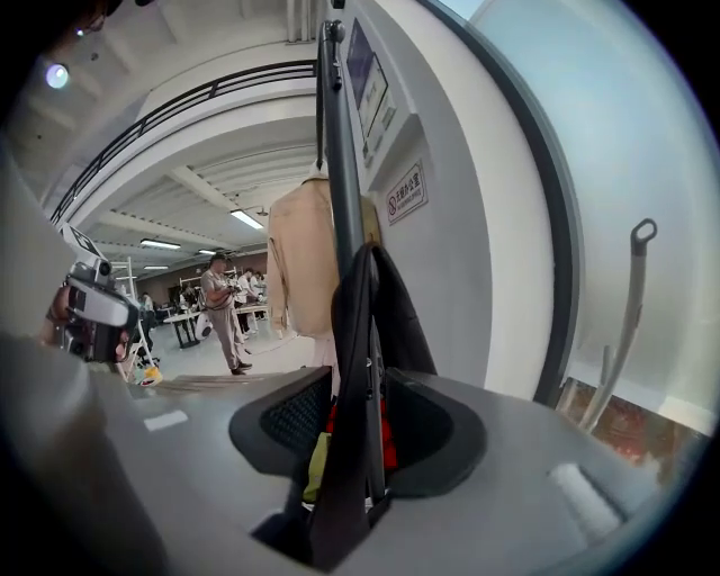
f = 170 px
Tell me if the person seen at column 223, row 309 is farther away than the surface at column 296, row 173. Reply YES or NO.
NO
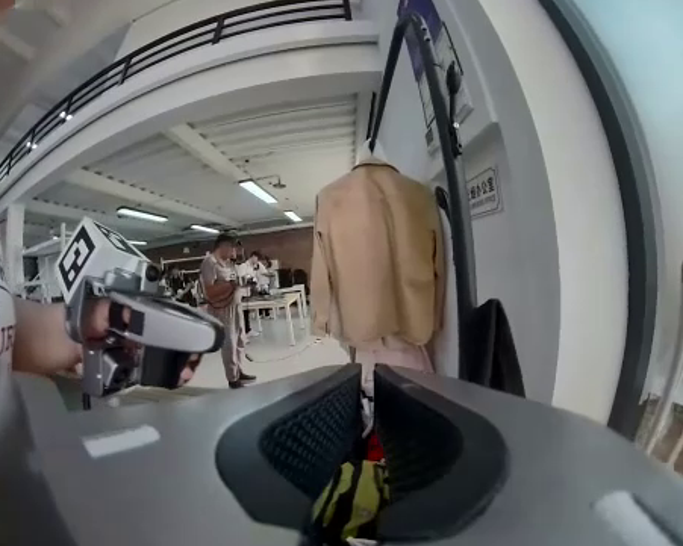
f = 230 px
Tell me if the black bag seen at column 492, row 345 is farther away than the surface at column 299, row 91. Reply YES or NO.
NO
